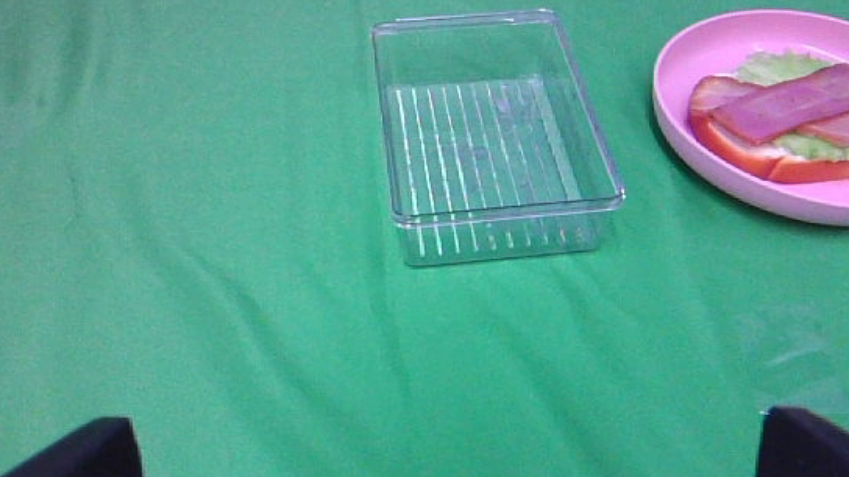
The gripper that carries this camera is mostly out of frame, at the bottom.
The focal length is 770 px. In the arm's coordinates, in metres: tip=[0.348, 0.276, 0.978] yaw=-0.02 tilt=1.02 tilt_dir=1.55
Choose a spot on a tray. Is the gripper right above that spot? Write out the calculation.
Tray: pixel (500, 211)
Going straight down, the gripper lands: below the picture
Error right in the picture: about 0.035 m
Error up in the picture: about 0.236 m
Picture right, in the arm's axes = (cos(yaw), sin(yaw)) = (cos(-0.02), sin(-0.02)) = (1.000, -0.020)
Picture up, in the arm's axes = (-sin(yaw), cos(yaw)) = (0.020, 1.000)
Move = error right * picture right + error up * picture up = 0.035 * (1.000, -0.020) + 0.236 * (0.020, 1.000) = (0.040, 0.235) m
New position = tip + move = (0.348, 0.276) + (0.040, 0.235) = (0.388, 0.511) m
Distance to move = sqrt(0.040^2 + 0.235^2) = 0.238 m
Lined up (within 0.02 m)? 0.238 >= 0.02, so no
